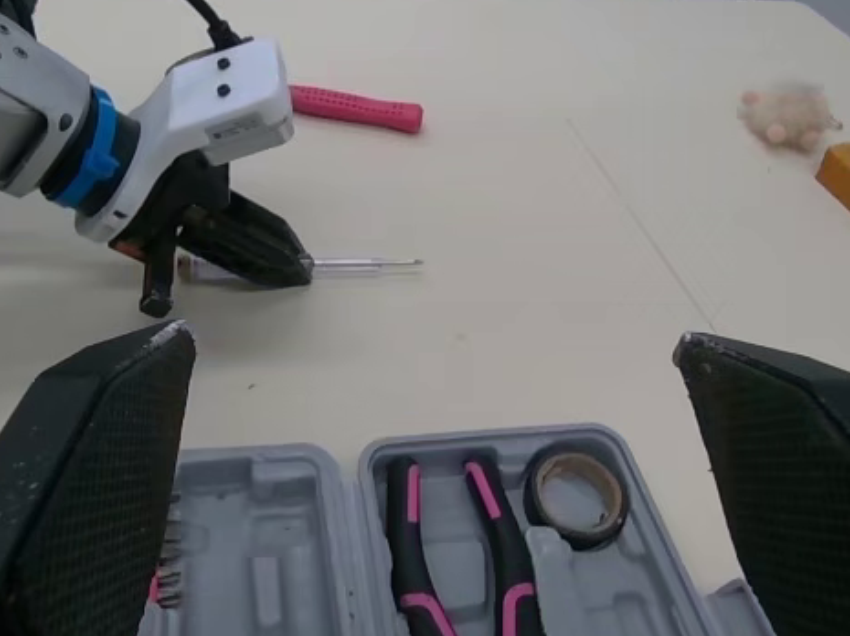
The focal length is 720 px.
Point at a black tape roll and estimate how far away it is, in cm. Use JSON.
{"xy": [554, 463], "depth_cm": 30.2}
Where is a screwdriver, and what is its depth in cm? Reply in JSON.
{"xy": [192, 267], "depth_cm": 37.6}
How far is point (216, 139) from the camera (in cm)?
29.1
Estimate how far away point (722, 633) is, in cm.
25.5
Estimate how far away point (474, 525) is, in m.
0.28
